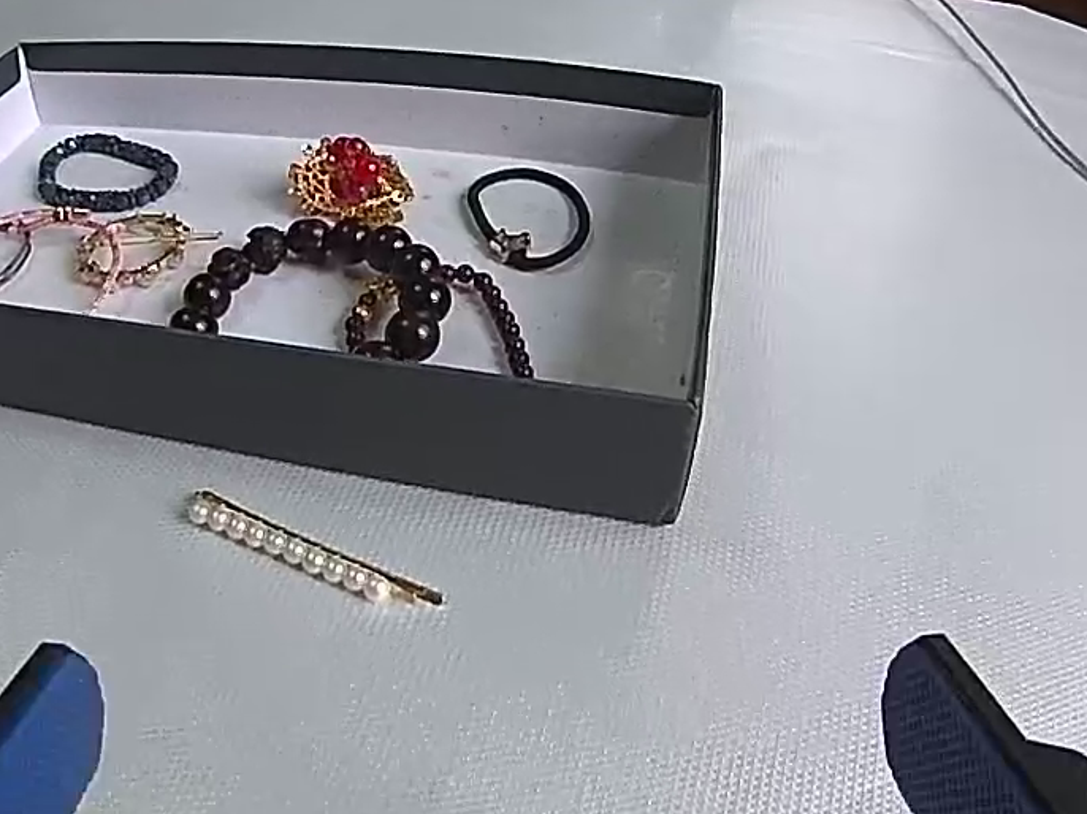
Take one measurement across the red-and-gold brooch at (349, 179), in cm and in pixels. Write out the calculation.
Actual span: about 4.3 cm
Opposite edges: (289, 170), (412, 189)
Span in pixels = sqrt((412 - 289)^2 + (189 - 170)^2) = 124 px
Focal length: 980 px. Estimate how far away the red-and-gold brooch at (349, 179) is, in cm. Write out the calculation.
Depth = focal length * actual span / span in pixels = 980 * 4.3 / 124 = 34.0 cm
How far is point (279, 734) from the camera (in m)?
0.190
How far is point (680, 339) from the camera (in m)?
0.279
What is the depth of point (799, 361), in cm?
27.6
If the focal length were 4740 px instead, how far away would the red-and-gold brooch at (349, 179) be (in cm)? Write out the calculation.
Depth = focal length * actual span / span in pixels = 4740 * 4.3 / 124 = 164.4 cm
